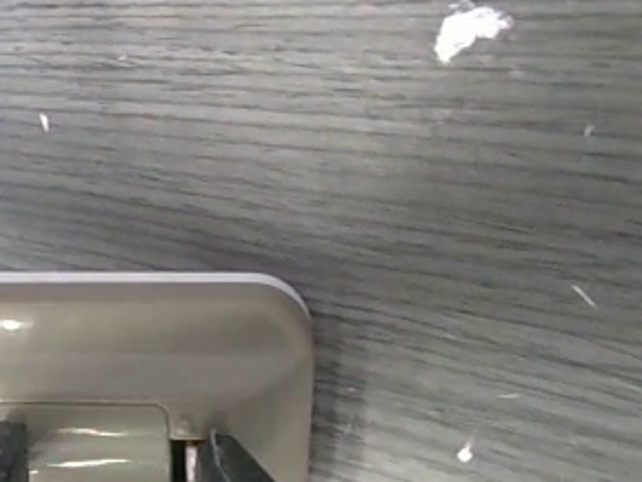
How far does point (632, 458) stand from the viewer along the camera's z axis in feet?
0.453

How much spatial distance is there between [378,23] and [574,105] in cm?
2.8

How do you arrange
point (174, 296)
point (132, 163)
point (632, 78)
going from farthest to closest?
point (132, 163) → point (174, 296) → point (632, 78)

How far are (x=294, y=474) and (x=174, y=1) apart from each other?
0.077 m

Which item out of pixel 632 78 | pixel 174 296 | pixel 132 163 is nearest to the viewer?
pixel 632 78

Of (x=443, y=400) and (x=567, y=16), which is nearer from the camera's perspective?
(x=567, y=16)

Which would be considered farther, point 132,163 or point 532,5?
point 132,163

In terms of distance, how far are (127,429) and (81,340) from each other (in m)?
0.016

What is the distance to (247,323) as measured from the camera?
0.469ft

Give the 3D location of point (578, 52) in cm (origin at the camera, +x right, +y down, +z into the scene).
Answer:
(2.9, -2.2, 12.5)

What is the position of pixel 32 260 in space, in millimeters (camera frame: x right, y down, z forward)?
(-60, 4, 193)

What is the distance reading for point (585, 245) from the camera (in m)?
0.132

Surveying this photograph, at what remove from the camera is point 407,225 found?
144mm

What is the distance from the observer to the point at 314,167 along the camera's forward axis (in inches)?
5.87

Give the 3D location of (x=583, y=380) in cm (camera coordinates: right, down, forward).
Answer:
(3.4, 1.9, 13.8)

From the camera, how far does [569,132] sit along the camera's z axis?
12.8 centimetres

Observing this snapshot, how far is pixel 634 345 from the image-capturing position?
133 millimetres

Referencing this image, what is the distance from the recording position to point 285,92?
147mm

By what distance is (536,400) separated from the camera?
14.2 centimetres

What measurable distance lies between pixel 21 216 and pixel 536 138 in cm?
10.5

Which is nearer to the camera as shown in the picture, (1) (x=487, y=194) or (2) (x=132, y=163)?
(1) (x=487, y=194)

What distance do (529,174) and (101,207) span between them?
0.080 metres
